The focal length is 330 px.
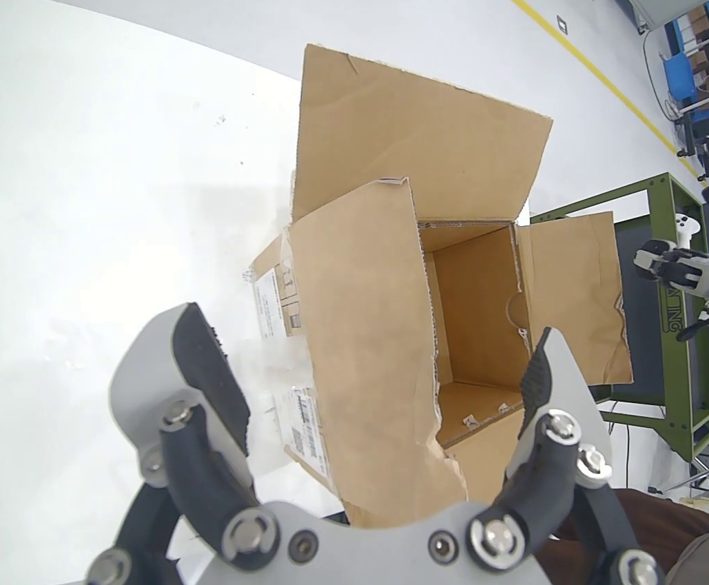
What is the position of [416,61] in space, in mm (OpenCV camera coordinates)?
(288, -1077, 1548)

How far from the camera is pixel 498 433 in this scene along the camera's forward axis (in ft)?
1.177

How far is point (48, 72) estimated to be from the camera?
0.338 metres

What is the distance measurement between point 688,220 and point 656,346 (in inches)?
14.90

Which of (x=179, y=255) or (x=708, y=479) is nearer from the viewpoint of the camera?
(x=179, y=255)

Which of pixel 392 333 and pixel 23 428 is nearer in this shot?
pixel 392 333

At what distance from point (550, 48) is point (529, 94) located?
62.7 centimetres

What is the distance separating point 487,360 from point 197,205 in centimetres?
44.4

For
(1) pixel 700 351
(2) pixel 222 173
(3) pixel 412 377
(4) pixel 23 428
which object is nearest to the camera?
(3) pixel 412 377

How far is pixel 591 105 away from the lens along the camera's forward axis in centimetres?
251.7

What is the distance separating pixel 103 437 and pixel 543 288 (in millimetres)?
531

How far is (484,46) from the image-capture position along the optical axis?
1859 millimetres

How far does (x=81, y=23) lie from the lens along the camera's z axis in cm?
35.8

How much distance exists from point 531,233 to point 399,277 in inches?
12.27

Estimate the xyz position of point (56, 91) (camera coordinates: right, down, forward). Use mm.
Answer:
(-307, -207, 340)

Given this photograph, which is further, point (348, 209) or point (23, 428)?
point (23, 428)

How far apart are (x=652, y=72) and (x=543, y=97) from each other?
2944mm

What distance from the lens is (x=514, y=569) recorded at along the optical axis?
5.1 cm

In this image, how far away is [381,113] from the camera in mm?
261

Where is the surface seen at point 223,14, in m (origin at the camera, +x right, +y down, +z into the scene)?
(-0.433, -0.915, 1.110)

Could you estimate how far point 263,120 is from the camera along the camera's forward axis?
1.473ft

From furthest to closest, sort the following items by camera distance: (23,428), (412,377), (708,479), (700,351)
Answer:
(708,479), (700,351), (23,428), (412,377)

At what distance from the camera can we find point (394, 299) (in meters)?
0.203
